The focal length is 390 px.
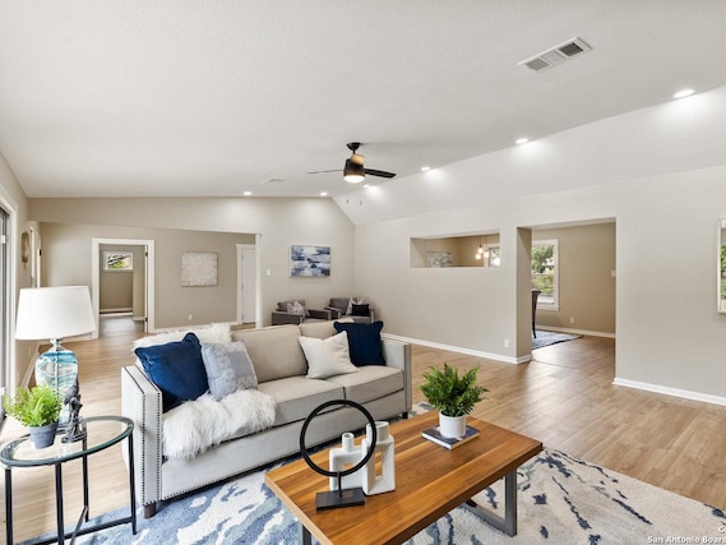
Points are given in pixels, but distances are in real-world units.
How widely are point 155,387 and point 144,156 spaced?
8.33ft

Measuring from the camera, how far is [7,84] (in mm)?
2176

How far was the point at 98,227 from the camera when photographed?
27.0 ft

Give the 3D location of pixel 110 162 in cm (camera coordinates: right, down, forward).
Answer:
(-250, -109, 399)

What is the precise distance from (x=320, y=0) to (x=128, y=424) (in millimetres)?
2255

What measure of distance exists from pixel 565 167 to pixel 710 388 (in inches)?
107

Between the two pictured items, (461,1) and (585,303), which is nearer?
(461,1)

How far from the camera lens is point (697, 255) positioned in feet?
12.6

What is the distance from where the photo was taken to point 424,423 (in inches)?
86.7

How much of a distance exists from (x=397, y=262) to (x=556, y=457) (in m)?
5.02

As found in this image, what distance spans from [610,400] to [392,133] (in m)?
3.43

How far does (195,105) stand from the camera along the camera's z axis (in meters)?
2.71

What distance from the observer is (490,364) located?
5423mm

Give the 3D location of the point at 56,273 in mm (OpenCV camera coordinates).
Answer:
(-6006, 25, 7944)

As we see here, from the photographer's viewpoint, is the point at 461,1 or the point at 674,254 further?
the point at 674,254

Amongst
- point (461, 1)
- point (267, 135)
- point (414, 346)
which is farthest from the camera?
point (414, 346)

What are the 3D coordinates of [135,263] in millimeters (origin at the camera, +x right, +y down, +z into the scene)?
(-5885, -233, 10422)

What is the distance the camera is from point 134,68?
2.13 m

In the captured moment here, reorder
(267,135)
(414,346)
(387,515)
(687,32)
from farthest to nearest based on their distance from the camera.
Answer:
(414,346), (267,135), (687,32), (387,515)

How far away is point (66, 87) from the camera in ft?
7.44

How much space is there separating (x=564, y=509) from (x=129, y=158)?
4509 mm

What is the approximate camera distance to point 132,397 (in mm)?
2361

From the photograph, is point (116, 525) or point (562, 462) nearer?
point (116, 525)
